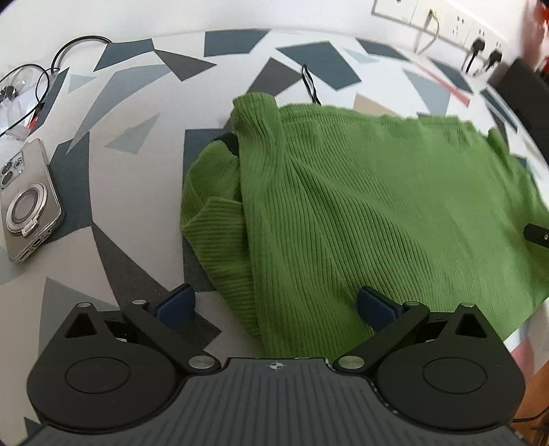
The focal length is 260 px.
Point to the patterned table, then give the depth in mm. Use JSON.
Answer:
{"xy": [137, 103], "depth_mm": 229}

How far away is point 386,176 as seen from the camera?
0.637 ft

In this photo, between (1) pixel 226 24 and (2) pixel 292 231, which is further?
(1) pixel 226 24

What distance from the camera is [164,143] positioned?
0.670 feet

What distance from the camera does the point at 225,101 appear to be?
235 millimetres

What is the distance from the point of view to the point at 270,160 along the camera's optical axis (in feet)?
0.534

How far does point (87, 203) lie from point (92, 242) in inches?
1.55

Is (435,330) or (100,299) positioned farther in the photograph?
(100,299)

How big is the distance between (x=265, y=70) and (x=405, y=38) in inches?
13.75

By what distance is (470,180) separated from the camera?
0.212m

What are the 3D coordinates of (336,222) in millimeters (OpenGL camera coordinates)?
(38, 3, -157)

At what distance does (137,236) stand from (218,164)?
7.7cm

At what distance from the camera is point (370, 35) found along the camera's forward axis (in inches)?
14.33

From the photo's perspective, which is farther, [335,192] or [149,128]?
[149,128]

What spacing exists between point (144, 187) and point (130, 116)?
104mm

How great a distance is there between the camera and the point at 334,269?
0.146 m

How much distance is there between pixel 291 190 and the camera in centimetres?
16.3

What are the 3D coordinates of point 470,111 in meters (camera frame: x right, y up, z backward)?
(0.335, 0.197, -0.308)
